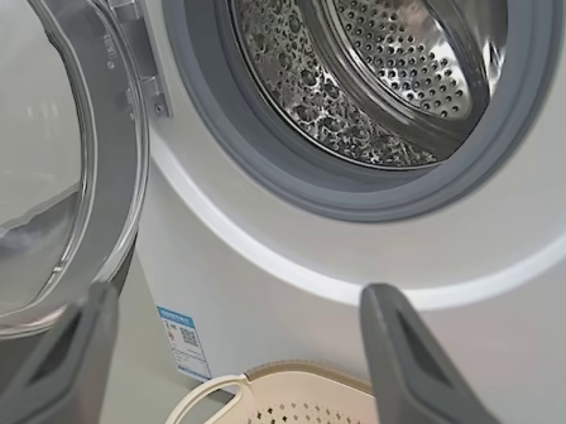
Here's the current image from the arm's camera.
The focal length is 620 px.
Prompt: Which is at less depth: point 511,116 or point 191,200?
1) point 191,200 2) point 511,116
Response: 2)

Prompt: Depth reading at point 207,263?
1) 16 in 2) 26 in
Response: 2)

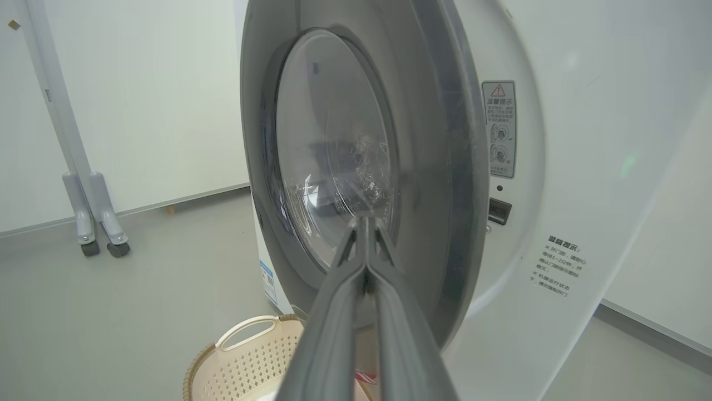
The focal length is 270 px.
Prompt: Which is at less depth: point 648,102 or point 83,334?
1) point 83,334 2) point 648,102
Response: 2)

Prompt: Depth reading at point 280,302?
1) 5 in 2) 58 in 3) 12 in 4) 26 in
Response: 4)

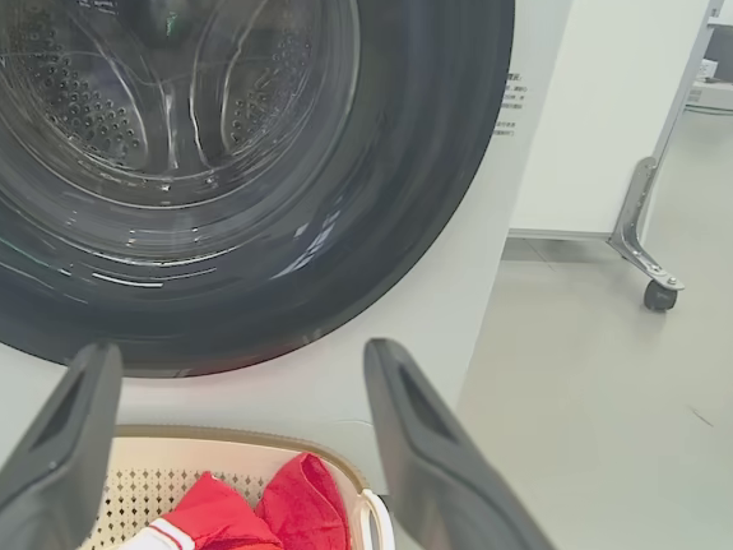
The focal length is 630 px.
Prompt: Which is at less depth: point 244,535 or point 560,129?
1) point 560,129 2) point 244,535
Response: 2)

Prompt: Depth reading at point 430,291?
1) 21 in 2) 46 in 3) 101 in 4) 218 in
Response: 1)

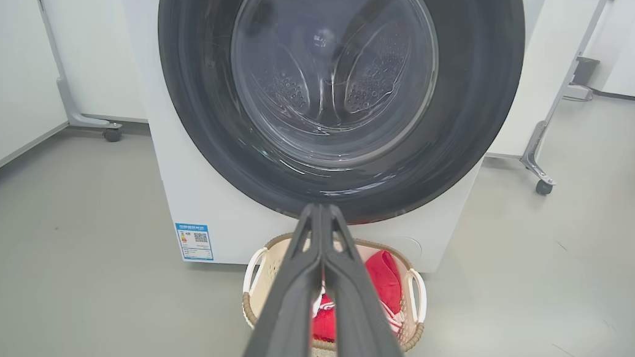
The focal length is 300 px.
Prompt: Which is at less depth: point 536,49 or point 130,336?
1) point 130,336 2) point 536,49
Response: 1)

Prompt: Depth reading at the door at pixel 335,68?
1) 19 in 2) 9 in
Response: 1)

